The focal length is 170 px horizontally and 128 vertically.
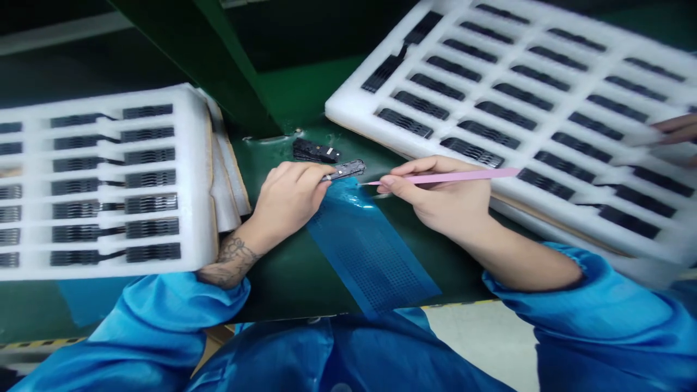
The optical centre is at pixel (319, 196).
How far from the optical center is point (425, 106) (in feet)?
0.659

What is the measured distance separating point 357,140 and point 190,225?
254 millimetres

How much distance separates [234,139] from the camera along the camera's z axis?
26.8cm

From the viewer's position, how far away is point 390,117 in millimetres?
202

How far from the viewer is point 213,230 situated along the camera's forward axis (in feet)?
0.645

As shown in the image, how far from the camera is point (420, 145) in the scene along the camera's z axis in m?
0.194

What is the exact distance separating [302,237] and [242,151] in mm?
199

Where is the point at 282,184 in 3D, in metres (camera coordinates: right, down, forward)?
(-0.041, -0.018, 0.191)

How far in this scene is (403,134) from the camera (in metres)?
0.192

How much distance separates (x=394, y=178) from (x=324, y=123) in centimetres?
16.5

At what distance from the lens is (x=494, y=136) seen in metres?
0.194

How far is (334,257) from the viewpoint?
9.69 inches

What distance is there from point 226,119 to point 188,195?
187 mm

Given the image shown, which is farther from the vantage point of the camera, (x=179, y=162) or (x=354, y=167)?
(x=354, y=167)

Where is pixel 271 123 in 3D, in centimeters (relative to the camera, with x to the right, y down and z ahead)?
(-7.3, -14.9, 26.2)

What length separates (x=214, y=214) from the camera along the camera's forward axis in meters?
0.199

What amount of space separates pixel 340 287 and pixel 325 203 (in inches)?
6.26

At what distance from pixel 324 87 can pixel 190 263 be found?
1.154 ft

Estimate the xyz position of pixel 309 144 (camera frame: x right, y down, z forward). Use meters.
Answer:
(-0.013, -0.097, 0.242)
